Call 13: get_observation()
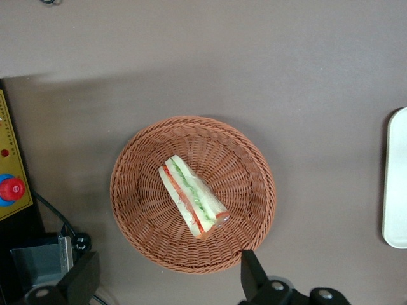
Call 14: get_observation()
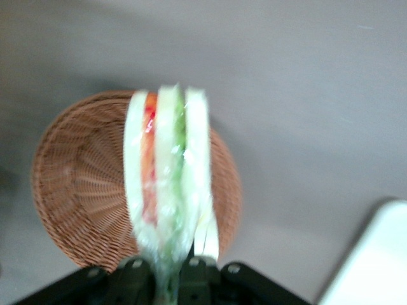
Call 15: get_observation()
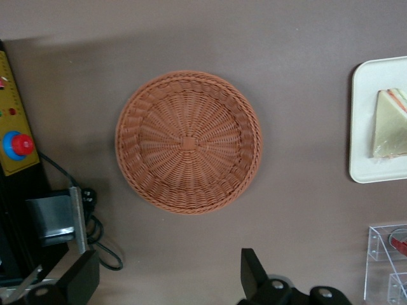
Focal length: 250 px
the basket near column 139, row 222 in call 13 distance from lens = 48 cm
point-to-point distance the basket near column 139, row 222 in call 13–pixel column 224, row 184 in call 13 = 18 cm
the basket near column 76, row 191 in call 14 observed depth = 39 cm
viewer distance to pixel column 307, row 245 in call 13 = 49 cm
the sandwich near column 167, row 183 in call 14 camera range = 13 cm
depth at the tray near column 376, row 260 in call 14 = 39 cm
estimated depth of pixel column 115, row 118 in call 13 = 47 cm
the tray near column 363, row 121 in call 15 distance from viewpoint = 53 cm
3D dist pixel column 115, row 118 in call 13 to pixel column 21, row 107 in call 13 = 19 cm
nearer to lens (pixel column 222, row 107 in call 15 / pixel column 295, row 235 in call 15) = Pixel column 222, row 107 in call 15
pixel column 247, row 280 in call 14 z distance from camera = 10 cm
